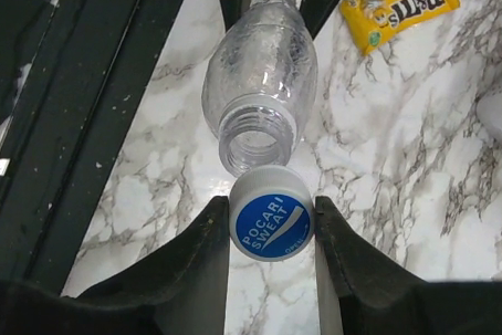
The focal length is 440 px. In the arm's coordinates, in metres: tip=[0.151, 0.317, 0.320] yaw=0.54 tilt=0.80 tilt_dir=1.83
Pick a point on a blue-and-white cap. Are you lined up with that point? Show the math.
Blue-and-white cap: pixel (270, 197)
Where the gripper would land if lowered vertically: (273, 206)
Offset right in the picture ≈ -0.002 m
Offset up in the picture ≈ 0.004 m
Picture right, in the arm's axes = (cos(yaw), sin(yaw)) = (cos(0.54), sin(0.54)) = (0.858, 0.514)
Picture up, in the arm's axes = (-sin(yaw), cos(yaw)) = (-0.514, 0.858)
Move = offset right × picture right + offset up × picture up = -0.002 × (0.858, 0.514) + 0.004 × (-0.514, 0.858) = (-0.004, 0.002) m
Target = tip + move = (0.151, 0.317) + (-0.004, 0.002) = (0.147, 0.319) m
Length of the move = √((-0.004)² + 0.002²) = 0.004 m
Lined up (within 0.02 m)? 0.004 < 0.02, so yes
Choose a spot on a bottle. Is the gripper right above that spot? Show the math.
Bottle: pixel (262, 69)
Where the gripper would land if lowered vertically: (273, 206)
Offset right in the picture ≈ 0.006 m (measured parallel to the ground, though from here the point appears left of the landing spot)
Offset up in the picture ≈ 0.050 m
Picture right, in the arm's axes = (cos(yaw), sin(yaw)) = (cos(0.54), sin(0.54)) = (0.858, 0.514)
Picture up, in the arm's axes = (-sin(yaw), cos(yaw)) = (-0.514, 0.858)
Move = offset right × picture right + offset up × picture up = 0.006 × (0.858, 0.514) + 0.050 × (-0.514, 0.858) = (-0.021, 0.046) m
Target = tip + move = (0.151, 0.317) + (-0.021, 0.046) = (0.130, 0.363) m
Length of the move = √((-0.021)² + 0.046²) = 0.051 m
Lined up (within 0.02 m)? 0.051 ≥ 0.02, so no
